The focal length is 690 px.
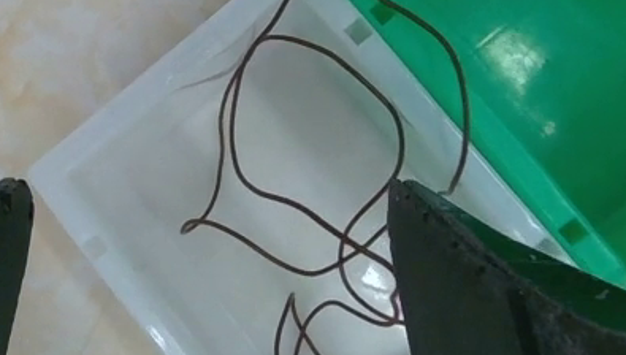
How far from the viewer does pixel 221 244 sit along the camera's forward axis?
0.299m

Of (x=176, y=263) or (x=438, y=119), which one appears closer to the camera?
(x=438, y=119)

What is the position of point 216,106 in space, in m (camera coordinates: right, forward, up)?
(-0.043, 0.297, 0.031)

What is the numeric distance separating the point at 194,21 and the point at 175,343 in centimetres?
14.4

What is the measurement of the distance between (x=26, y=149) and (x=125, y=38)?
0.224 ft

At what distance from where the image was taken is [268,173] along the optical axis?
29.9 centimetres

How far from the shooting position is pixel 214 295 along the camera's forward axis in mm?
300

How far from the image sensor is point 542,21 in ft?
0.982

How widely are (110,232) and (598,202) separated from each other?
19.9 centimetres

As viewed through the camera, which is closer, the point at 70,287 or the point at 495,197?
the point at 495,197

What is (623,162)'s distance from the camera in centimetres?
30.2

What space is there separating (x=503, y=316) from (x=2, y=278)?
8.6 cm

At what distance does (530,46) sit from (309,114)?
9.6cm

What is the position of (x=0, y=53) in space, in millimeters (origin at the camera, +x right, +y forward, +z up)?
(-144, 295, 57)

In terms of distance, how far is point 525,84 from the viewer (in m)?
0.300

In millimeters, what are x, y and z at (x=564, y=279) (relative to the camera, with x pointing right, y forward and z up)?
(33, 98, -13)

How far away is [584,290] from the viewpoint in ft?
0.308

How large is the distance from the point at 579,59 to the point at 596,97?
1.7 centimetres

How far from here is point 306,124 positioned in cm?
29.8

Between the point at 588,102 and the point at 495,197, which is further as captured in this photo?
the point at 588,102

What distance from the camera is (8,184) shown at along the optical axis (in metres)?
0.130
